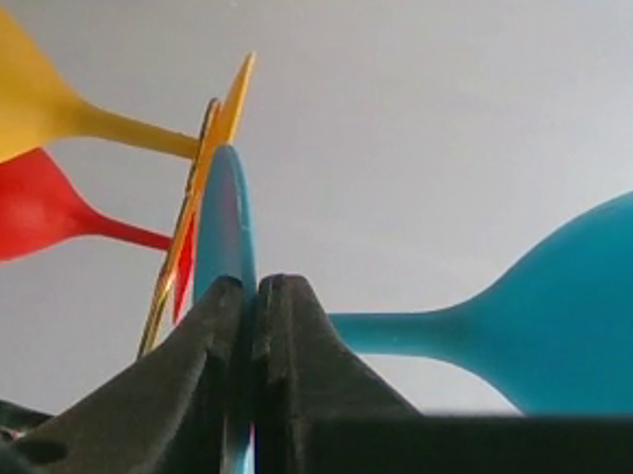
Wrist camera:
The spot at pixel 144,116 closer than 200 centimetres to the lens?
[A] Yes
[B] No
A
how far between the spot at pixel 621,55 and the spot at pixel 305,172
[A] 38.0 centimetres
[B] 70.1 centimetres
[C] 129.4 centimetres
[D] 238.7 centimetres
A
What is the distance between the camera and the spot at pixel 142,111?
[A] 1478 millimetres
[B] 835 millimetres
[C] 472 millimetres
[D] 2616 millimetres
B
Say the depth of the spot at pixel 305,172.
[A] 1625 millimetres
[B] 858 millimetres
B
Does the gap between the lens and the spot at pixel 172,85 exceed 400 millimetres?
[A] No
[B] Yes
B
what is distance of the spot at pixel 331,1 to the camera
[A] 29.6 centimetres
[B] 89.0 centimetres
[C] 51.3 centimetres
B
